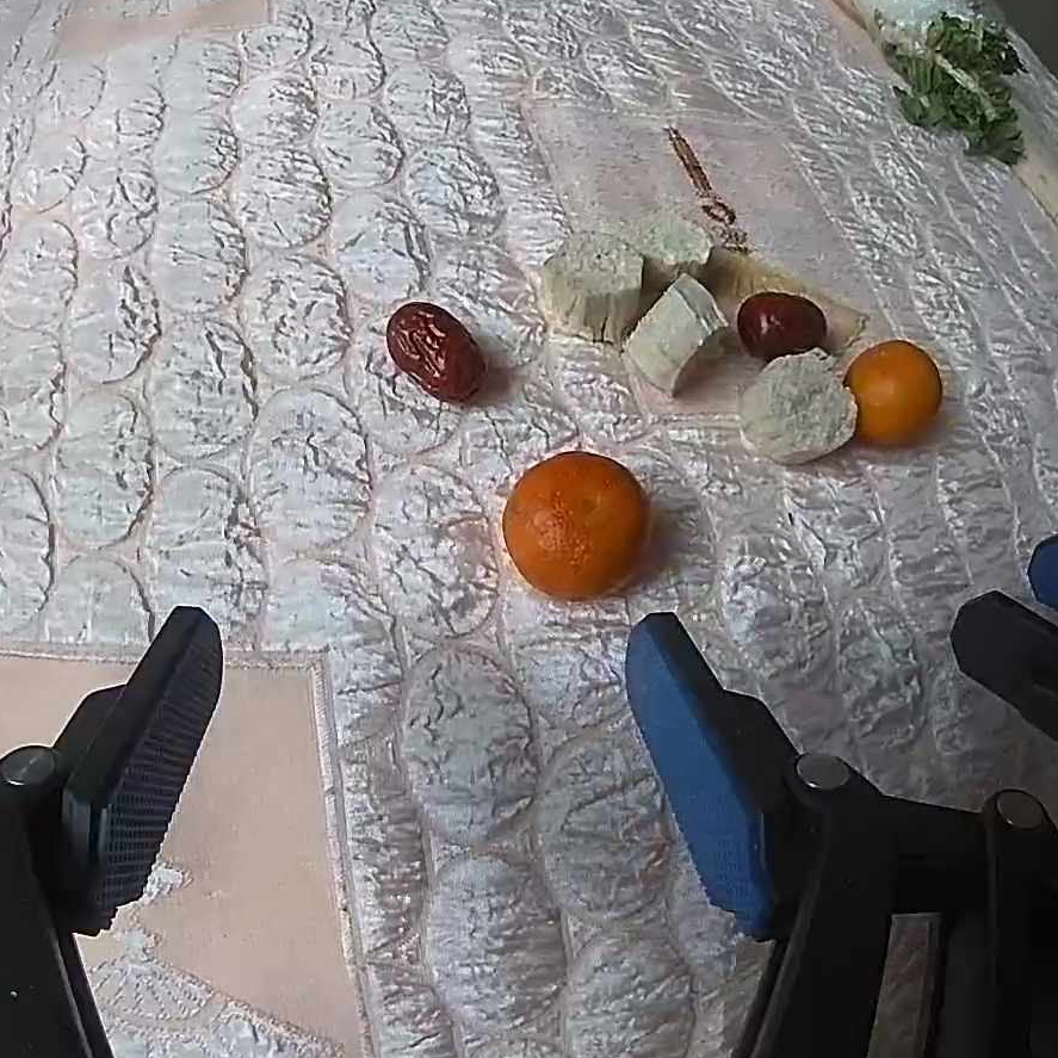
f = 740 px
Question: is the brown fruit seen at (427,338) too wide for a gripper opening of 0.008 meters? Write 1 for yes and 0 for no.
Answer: 1

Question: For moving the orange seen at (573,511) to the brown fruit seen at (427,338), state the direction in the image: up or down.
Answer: up

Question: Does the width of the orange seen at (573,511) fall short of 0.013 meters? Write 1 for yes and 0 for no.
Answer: 0

